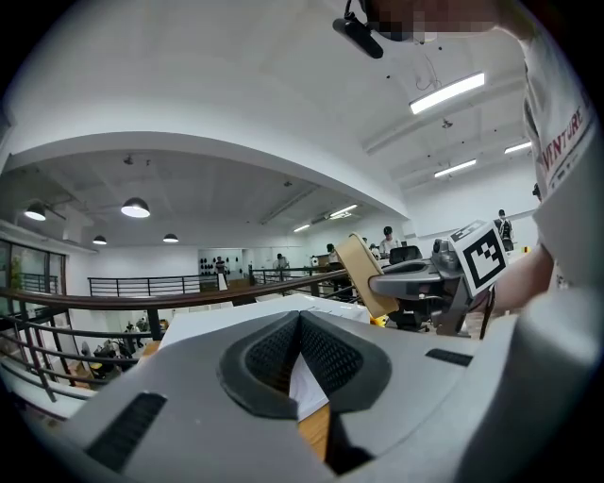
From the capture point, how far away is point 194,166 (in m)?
2.523

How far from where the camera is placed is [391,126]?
218.5 centimetres

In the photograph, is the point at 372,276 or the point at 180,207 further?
the point at 180,207

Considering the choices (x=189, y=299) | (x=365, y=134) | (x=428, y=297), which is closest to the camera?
(x=428, y=297)

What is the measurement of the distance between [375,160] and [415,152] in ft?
3.884

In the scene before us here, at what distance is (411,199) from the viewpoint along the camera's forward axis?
13.493 ft

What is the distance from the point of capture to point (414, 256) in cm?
118.1

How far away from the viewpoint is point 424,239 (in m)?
3.950

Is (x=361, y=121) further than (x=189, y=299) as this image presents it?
Yes

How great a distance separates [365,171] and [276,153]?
2.051 m

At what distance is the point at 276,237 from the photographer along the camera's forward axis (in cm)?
621.2

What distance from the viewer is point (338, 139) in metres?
2.158

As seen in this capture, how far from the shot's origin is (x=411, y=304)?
0.576 feet

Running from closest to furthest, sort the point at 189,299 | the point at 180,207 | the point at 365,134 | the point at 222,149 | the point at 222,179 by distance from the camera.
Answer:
the point at 189,299
the point at 222,149
the point at 365,134
the point at 222,179
the point at 180,207

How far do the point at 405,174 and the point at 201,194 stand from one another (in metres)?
6.140

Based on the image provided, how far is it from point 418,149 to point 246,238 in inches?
257.95

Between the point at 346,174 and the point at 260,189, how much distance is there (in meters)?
2.828

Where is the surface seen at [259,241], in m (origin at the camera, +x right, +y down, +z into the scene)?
(-1.838, 0.014, 6.075)

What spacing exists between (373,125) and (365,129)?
0.174m

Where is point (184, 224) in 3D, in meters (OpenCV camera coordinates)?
(-4.388, -0.630, 4.475)

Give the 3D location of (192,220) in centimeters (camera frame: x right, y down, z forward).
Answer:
(-418.8, -82.4, 466.9)

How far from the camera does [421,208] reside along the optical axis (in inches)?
153.18

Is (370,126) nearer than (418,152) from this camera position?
Yes
